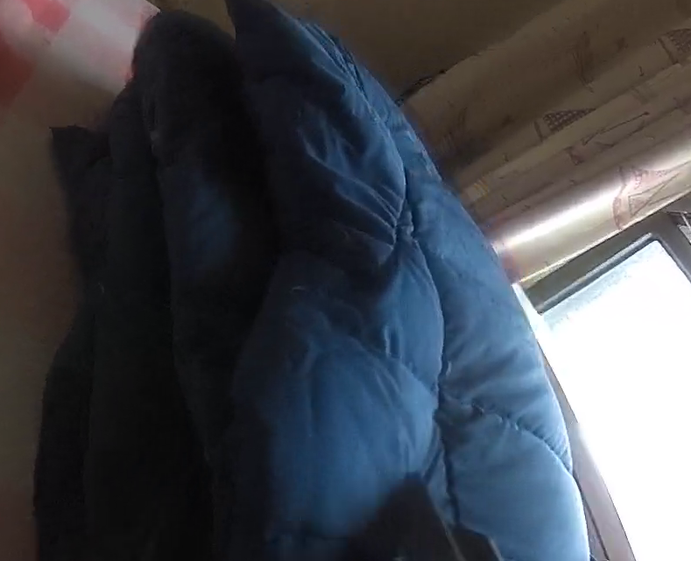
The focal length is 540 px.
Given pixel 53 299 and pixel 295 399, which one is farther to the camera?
pixel 53 299

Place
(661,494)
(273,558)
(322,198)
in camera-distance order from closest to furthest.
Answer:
1. (273,558)
2. (322,198)
3. (661,494)

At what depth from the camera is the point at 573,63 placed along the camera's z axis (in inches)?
43.05

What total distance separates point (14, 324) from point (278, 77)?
4.65 inches

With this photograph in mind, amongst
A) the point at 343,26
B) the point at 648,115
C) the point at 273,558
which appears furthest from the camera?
the point at 343,26

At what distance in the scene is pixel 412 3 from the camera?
1227 mm

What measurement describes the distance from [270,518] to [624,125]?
0.921 m

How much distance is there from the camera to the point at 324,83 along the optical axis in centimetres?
17.0

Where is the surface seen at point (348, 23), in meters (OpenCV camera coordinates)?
(0.019, -0.640, 1.238)

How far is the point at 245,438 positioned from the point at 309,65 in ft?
0.407

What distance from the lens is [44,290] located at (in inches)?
6.64

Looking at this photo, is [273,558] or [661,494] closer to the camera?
[273,558]

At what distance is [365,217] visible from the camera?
151 mm

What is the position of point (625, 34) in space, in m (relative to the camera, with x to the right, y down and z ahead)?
(0.661, -0.593, 1.057)

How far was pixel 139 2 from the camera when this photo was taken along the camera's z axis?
1.484 feet

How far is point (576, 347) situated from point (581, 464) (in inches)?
23.61

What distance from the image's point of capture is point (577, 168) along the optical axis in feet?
2.623

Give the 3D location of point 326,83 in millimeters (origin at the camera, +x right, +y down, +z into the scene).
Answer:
(-5, -65, 170)

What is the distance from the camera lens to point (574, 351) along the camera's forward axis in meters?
1.238

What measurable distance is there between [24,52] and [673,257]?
133.5 centimetres

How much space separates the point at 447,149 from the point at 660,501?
881 millimetres

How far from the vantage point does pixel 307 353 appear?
0.120m

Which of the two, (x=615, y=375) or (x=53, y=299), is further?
(x=615, y=375)
